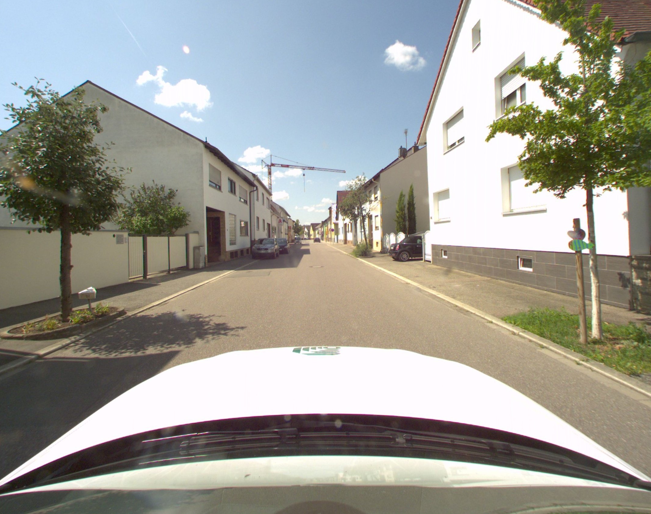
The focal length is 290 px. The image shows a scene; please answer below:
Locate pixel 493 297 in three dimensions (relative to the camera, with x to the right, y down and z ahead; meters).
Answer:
(3.88, 0.91, 7.10)

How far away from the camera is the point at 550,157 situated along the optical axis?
4.41 meters

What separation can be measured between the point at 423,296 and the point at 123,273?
962 cm

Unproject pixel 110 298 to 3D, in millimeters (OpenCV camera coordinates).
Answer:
(-5668, 1067, 7597)

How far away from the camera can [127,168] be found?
6013 mm

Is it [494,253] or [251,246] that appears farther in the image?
[251,246]

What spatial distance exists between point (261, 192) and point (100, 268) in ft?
80.4

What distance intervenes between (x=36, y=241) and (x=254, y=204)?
2105cm

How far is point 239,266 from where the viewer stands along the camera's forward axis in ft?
55.3

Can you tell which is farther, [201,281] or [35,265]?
[201,281]

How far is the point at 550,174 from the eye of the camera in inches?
173

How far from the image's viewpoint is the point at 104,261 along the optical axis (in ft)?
29.3

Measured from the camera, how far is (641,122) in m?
3.75

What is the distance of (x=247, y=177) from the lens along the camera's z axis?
26987 mm

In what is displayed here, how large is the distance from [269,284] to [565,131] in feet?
26.3

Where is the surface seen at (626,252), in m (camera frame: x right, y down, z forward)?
(5.42, -0.09, 5.58)

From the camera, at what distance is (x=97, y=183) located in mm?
5372

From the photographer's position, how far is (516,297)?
695cm

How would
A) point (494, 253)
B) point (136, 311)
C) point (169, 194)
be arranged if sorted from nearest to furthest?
point (136, 311) → point (494, 253) → point (169, 194)

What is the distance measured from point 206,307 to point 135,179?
12637 mm

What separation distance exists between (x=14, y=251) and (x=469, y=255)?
13029mm

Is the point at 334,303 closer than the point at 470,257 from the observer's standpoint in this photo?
Yes

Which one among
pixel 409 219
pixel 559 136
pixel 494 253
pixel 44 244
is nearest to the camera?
pixel 559 136
